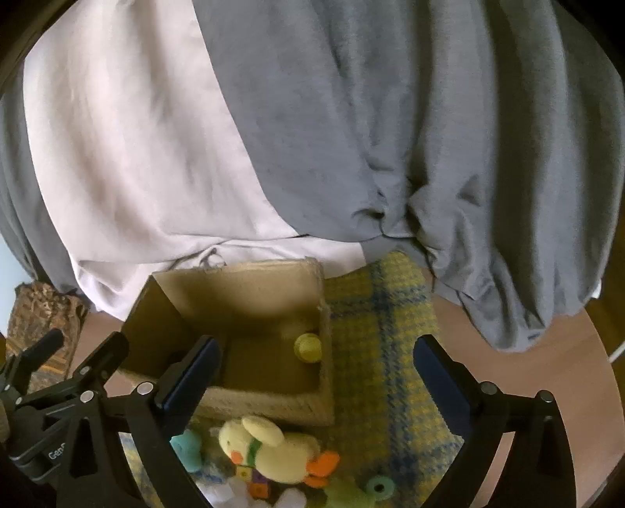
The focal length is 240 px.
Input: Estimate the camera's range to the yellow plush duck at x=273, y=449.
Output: About 7.4 in
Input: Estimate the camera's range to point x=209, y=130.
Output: About 12.0 in
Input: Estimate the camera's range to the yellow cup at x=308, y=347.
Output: About 10.8 in
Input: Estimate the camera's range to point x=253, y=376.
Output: About 12.2 in
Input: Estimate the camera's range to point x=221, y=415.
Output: About 8.9 in
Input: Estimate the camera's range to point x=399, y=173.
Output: About 12.4 in
